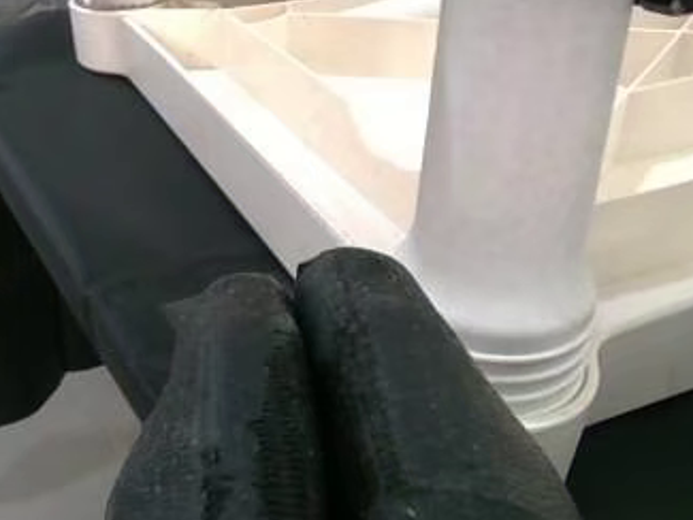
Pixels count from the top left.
how far is it the socket @ (523, 344) to the spot at pixel (54, 177)
Roughly is fine. Reply in plain English.
Just about 24 centimeters.
Depth of the spot at pixel (33, 26) from the viewer? Roughly is fine. Reply in plain English.
Depth: 51 centimeters.
Less than 11 centimeters between the lens and the spot at pixel (141, 467)? Return a boolean.
true
Say which is nearer to the lens: the socket @ (523, 344) or the spot at pixel (205, 333). Reply in plain English.
The spot at pixel (205, 333) is the nearer one.
Can you see whether the spot at pixel (116, 329) or the spot at pixel (248, 143) is farther from the camera? Reply in plain English.
The spot at pixel (248, 143), it's more distant.
does the spot at pixel (54, 177) exceed 16 centimeters in distance from the camera
Return a boolean.
true
the depth at the spot at pixel (122, 305)? Roughly is fine. Reply in plain English.
Depth: 29 centimeters.
